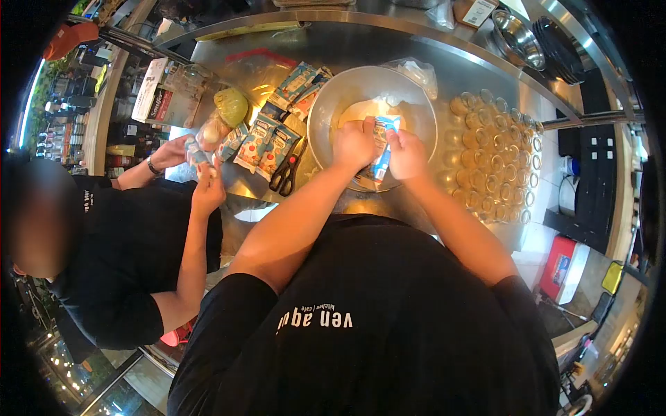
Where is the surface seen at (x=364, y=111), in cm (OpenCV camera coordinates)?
(9.6, -28.5, 56.4)

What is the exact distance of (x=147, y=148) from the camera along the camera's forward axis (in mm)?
1272

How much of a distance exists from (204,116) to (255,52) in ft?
1.03

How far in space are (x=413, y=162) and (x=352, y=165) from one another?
0.382ft

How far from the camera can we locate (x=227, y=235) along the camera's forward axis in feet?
2.27

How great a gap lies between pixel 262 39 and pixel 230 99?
27.9cm

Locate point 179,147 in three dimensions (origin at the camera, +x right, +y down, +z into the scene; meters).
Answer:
(-0.413, -0.172, 0.458)

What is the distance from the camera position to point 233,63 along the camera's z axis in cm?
60.0

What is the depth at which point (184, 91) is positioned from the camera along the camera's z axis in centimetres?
53.0

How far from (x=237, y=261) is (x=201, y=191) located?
223mm

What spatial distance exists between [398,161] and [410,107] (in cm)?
25.2

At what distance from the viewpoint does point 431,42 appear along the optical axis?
19.58 inches

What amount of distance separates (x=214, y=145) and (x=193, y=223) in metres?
0.31

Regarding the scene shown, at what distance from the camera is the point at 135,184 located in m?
0.47

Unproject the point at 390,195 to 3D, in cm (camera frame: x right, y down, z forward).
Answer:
(17.9, -4.6, 62.2)

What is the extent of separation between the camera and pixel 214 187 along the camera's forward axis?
0.44 metres

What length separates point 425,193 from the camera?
362mm

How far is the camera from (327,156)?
0.55m
